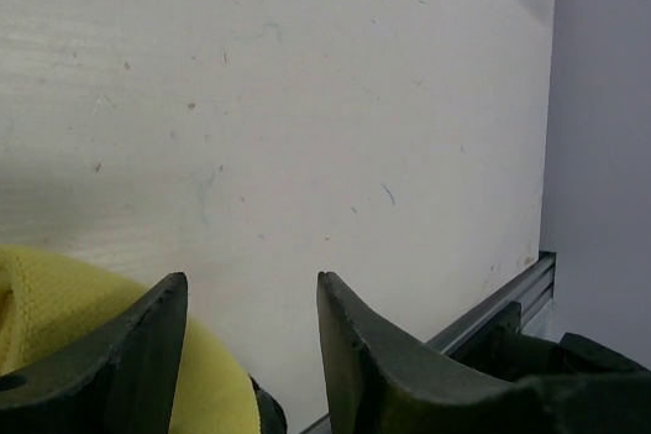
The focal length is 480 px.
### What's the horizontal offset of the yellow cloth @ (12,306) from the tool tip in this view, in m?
0.057 m to the left

